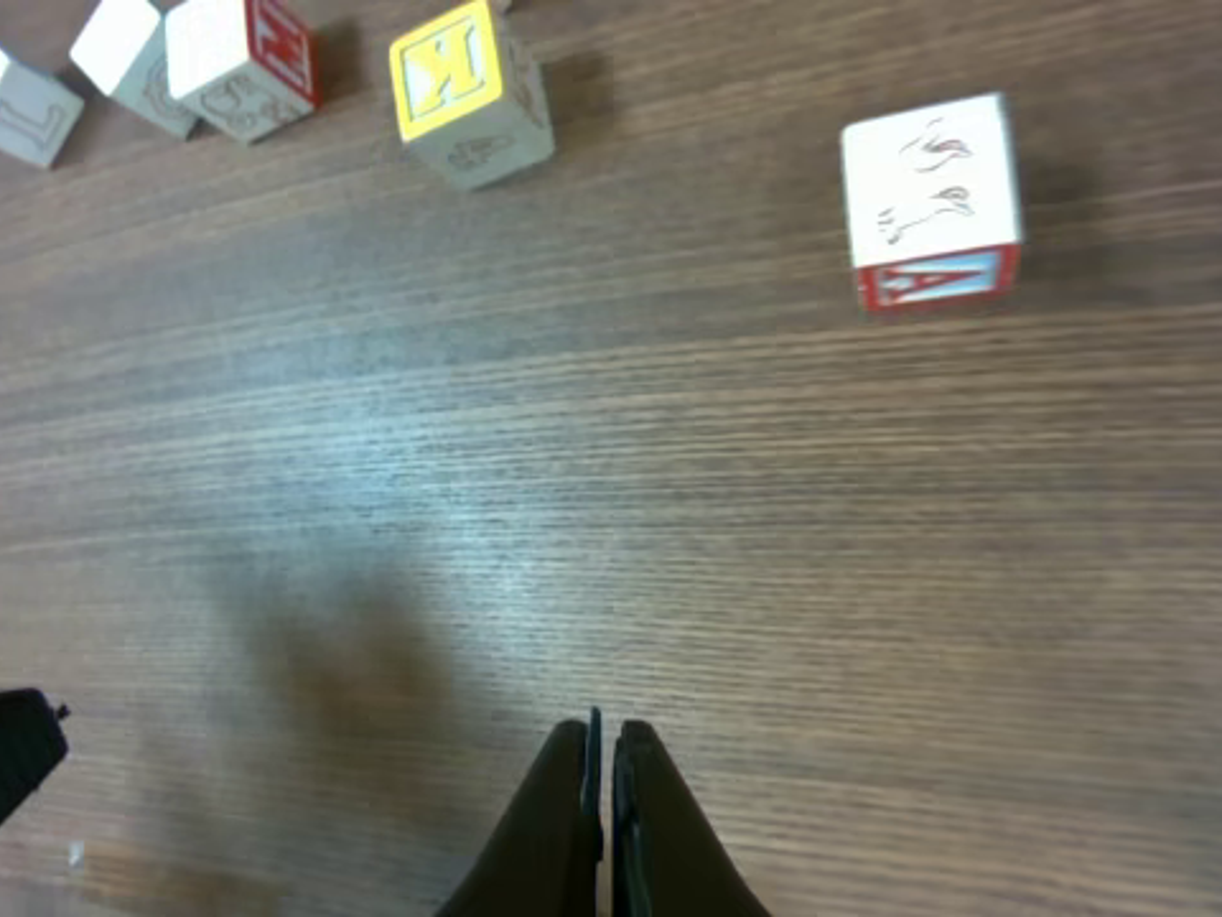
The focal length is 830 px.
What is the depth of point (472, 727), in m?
0.209
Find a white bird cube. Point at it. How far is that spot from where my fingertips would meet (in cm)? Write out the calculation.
Where the fingertips would meet: pixel (604, 759), depth ≈ 9.5 cm
White bird cube: pixel (933, 202), depth ≈ 15.6 cm
Ahead = object depth - fingertip depth = 15.6 - 9.5 = 6.1 cm
Right of the fingertips ≈ 6.2 cm
Down from the fingertips ≈ -8.3 cm
Total distance = √(ahead² + right² + down²) = √(6.1² + 6.2² + (-8.3)²) = 12.0 cm
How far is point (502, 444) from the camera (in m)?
0.218
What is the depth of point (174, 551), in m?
0.256
